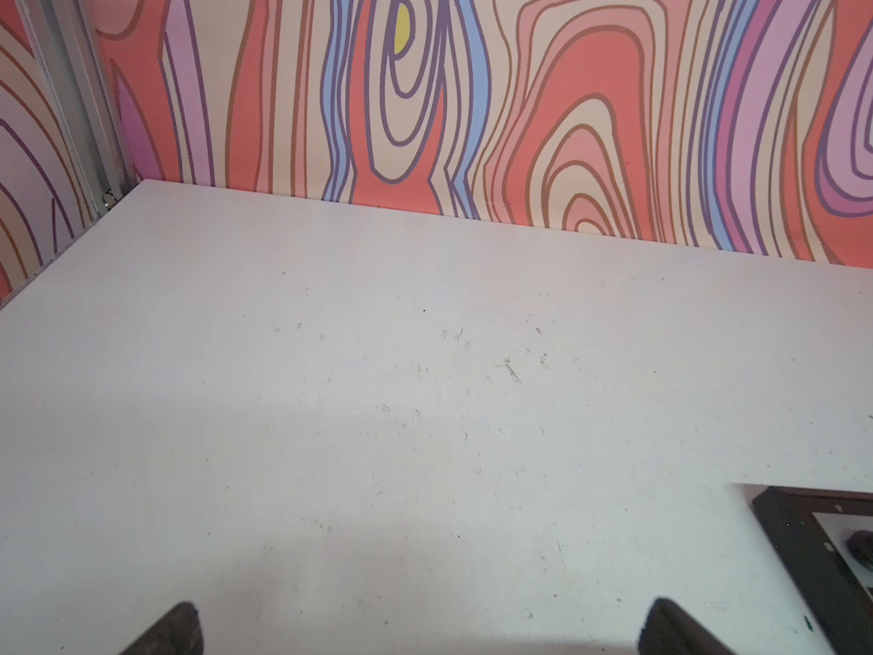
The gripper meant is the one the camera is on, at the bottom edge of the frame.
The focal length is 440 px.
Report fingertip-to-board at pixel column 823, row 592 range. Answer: 0.201 meters
